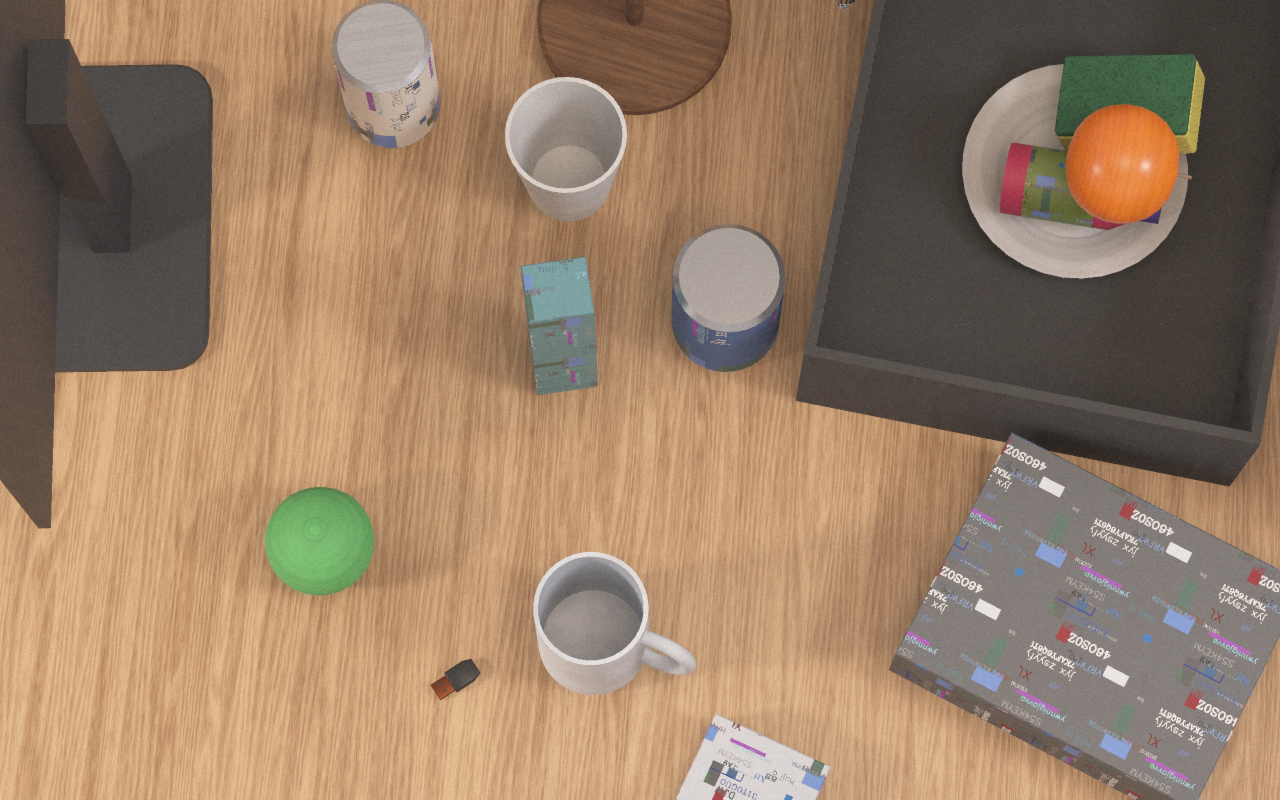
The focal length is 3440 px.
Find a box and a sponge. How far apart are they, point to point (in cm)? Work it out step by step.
Box: at (560, 325), depth ≈ 218.8 cm
Sponge: at (1135, 86), depth ≈ 232.9 cm
Gap across the image ≈ 42.0 cm
Depth gap = 232.9 - 218.8 = 14.1 cm
Straight-line distance = √(gap across the image² + depth gap²) = √(42.0² + 14.1²) = 44.3 cm
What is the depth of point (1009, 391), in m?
2.225
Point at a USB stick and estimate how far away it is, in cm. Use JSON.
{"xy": [456, 678], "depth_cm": 229.1}
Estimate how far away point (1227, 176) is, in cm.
238.4
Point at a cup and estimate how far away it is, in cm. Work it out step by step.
Pixel: (566, 145)
Opposite edges: (540, 83), (601, 205)
Apparent span = √((601 - 540)² + (205 - 83)²) = 136 px
True span ≈ 9.4 cm
Distance from the camera = focal length · true span / apparent span = 3440 · 9.4 / 136 = 237.8 cm
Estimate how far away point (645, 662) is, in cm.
227.2
